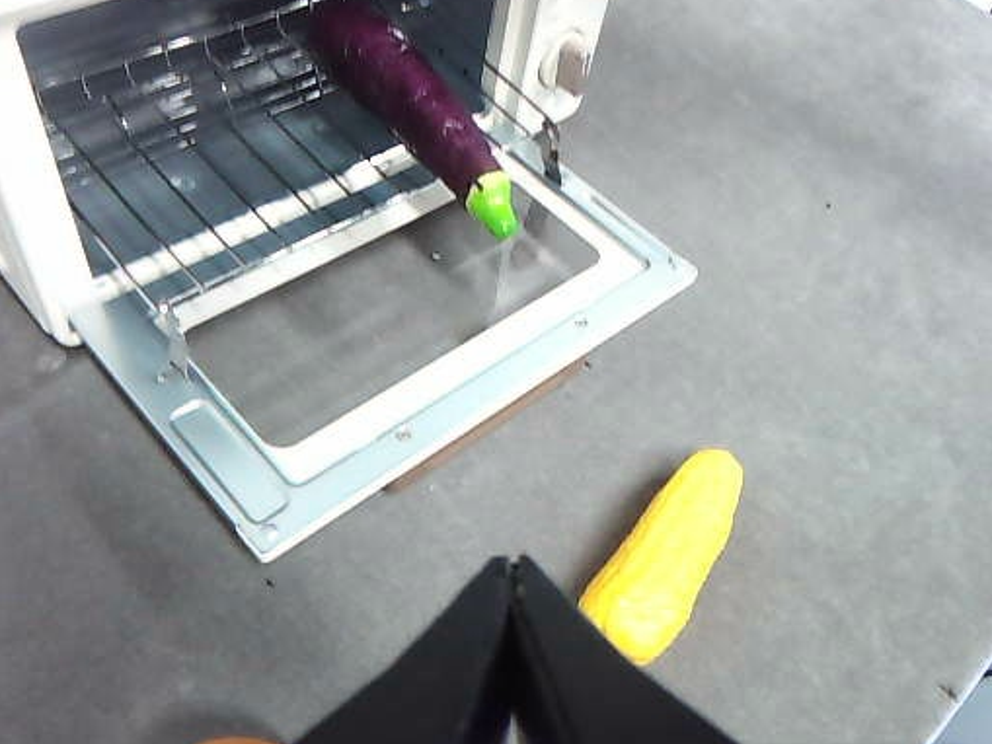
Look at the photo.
(1) The eggplant — how wide is it in reality? I need it in cm. Answer in a sentence.
Solution: The real-world width of the eggplant is close to 3.7 centimetres.
(2) Say the depth of the eggplant. I need it in cm. Answer in a sentence.
Solution: The distance from the camera to the eggplant is 48.1 centimetres.
